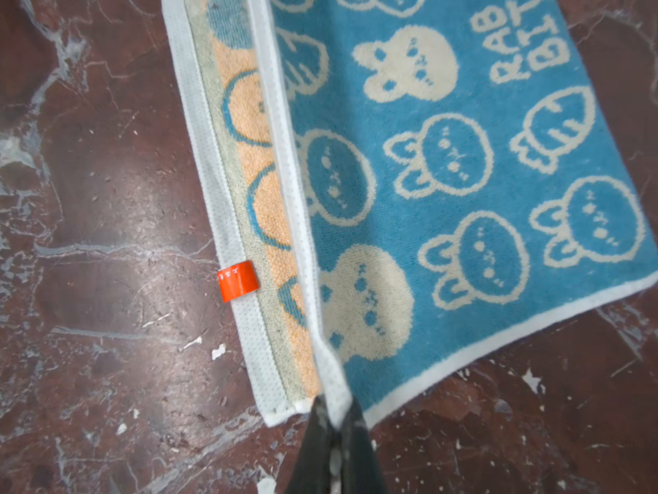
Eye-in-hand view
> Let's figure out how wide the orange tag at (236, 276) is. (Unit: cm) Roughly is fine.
2 centimetres
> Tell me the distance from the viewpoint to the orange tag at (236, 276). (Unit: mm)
145 millimetres
